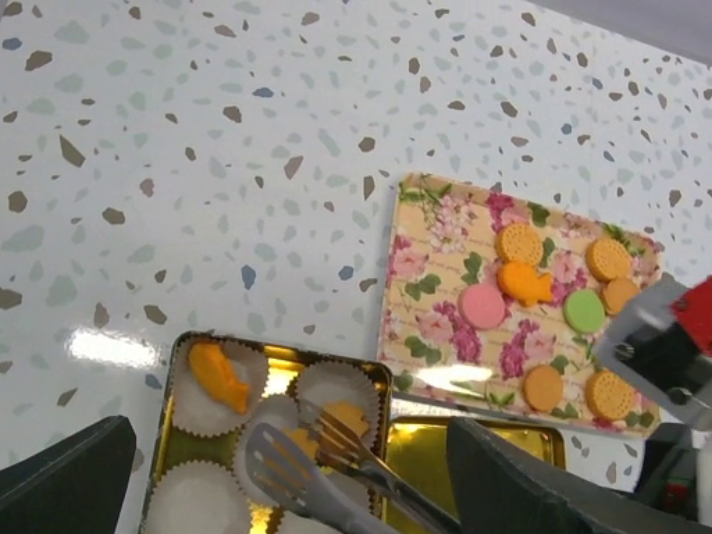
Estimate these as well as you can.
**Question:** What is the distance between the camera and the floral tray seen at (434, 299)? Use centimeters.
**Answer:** around 50 centimeters

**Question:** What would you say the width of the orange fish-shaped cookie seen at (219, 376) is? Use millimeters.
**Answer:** around 31 millimeters

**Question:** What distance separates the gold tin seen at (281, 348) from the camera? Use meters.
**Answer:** around 0.42 meters

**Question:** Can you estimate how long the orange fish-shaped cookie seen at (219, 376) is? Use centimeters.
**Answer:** around 7 centimeters

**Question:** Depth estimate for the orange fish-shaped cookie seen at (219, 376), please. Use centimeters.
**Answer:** around 41 centimeters

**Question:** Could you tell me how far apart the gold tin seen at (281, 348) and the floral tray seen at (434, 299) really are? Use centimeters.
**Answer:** around 17 centimeters

